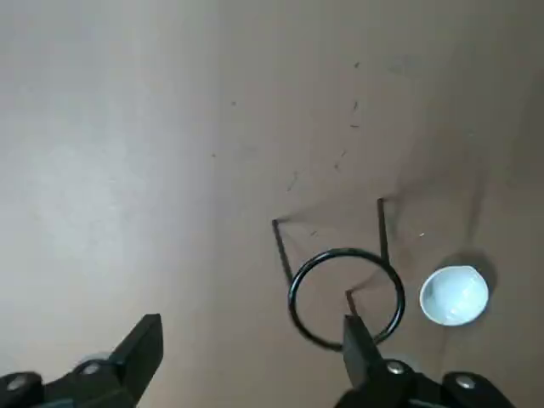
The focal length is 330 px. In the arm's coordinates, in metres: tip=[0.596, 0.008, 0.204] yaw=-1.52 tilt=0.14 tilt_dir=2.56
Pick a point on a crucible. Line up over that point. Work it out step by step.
Crucible: at (454, 295)
Going straight down, the gripper lands at: (281, 214)
Error right in the image ≈ 0.180 m
Error up in the image ≈ -0.081 m
Image right, in the arm's axes = (cos(yaw), sin(yaw)) = (cos(-1.52), sin(-1.52)) = (0.051, -0.999)
Image up, in the arm's axes = (-sin(yaw), cos(yaw)) = (0.999, 0.051)
Move = error right × image right + error up × image up = 0.180 × (0.051, -0.999) + (-0.081) × (0.999, 0.051) = (-0.072, -0.184) m
Target = tip + move = (0.596, 0.008) + (-0.072, -0.184) = (0.524, -0.176) m
Distance to move = √((-0.072)² + (-0.184)²) = 0.198 m
Lined up to begin with (within 0.02 m)? 0.198 ≥ 0.02, so no
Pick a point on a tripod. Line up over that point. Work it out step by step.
Tripod: at (346, 297)
Going straight down, the gripper lands at: (281, 214)
Error right in the image ≈ 0.071 m
Error up in the image ≈ -0.094 m
Image right, in the arm's axes = (cos(yaw), sin(yaw)) = (cos(-1.52), sin(-1.52)) = (0.051, -0.999)
Image up, in the arm's axes = (-sin(yaw), cos(yaw)) = (0.999, 0.051)
Move = error right × image right + error up × image up = 0.071 × (0.051, -0.999) + (-0.094) × (0.999, 0.051) = (-0.090, -0.076) m
Target = tip + move = (0.596, 0.008) + (-0.090, -0.076) = (0.506, -0.068) m
Distance to move = √((-0.090)² + (-0.076)²) = 0.118 m
Lined up to begin with (within 0.02 m)? 0.118 ≥ 0.02, so no
